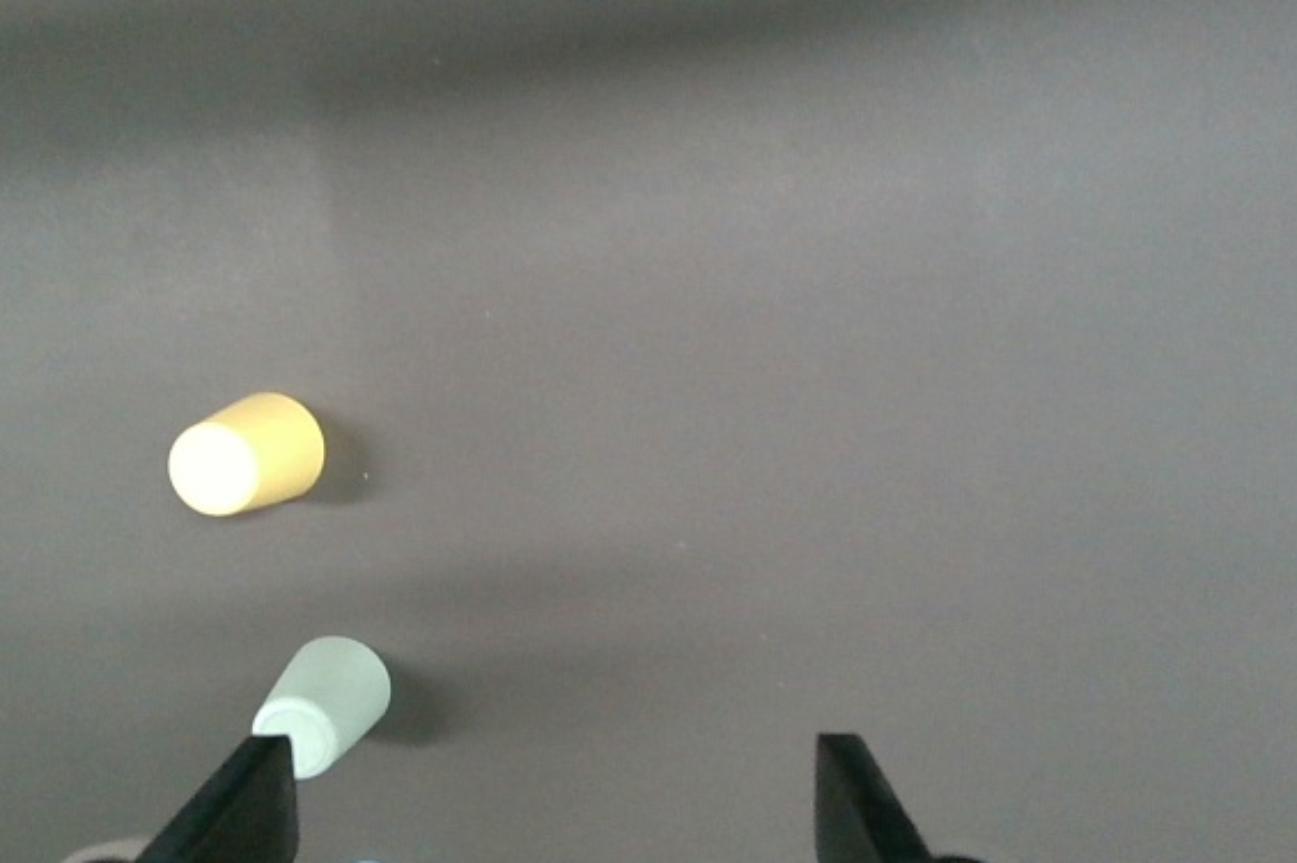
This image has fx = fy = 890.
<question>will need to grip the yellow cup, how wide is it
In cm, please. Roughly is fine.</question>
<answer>around 6 centimeters</answer>
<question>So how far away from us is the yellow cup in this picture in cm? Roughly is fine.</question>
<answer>around 54 centimeters</answer>
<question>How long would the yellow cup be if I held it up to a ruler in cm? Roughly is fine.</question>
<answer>around 10 centimeters</answer>
